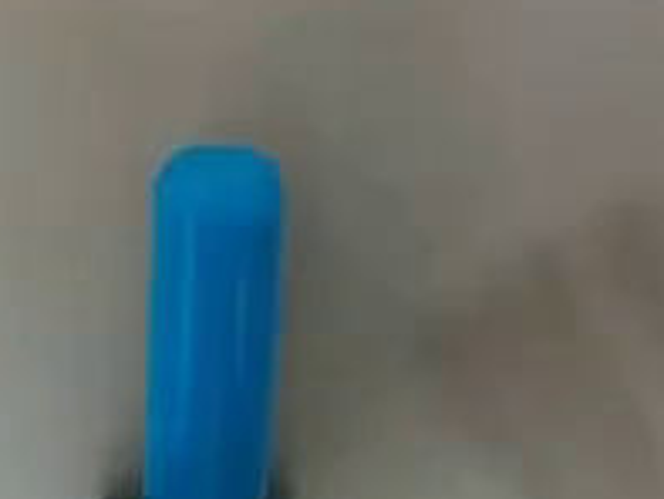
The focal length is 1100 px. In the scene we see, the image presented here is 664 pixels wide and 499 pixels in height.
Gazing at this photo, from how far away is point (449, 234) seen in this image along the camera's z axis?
99mm

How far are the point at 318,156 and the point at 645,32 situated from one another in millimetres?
26

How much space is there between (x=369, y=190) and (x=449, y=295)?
1.3 cm

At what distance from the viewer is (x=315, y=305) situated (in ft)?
0.329

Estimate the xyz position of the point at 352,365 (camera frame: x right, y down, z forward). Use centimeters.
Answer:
(0.2, 1.1, 10.3)

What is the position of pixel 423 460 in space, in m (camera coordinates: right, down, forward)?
(0.008, 0.020, 0.108)

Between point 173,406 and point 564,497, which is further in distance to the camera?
point 564,497

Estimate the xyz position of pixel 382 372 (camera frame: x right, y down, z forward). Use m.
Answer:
(0.004, 0.011, 0.104)

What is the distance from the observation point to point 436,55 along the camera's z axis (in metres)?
0.092

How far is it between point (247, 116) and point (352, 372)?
0.026 meters

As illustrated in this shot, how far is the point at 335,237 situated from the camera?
0.098 meters

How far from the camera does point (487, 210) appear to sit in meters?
0.098

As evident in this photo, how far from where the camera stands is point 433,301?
0.332 feet

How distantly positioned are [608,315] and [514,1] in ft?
0.097

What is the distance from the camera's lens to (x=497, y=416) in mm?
107

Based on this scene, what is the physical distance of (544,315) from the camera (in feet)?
0.337

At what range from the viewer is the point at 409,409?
10.6 centimetres
